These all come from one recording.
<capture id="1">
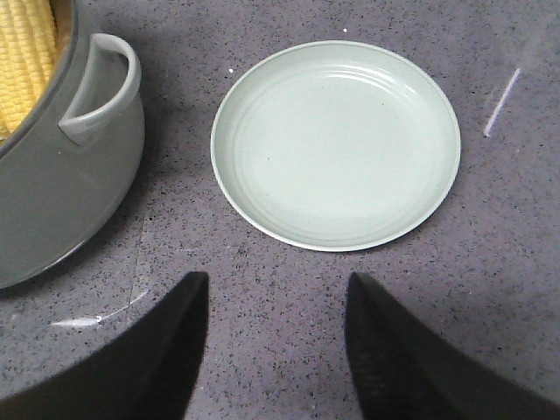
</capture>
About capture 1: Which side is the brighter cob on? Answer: Left
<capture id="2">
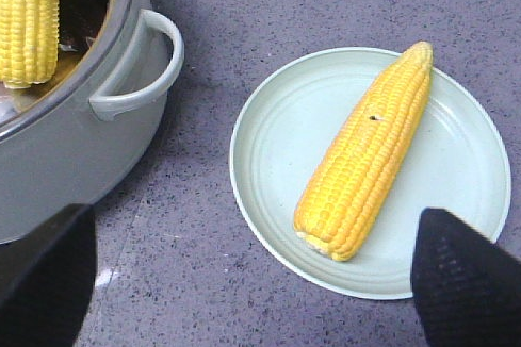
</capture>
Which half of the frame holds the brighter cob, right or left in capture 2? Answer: Right
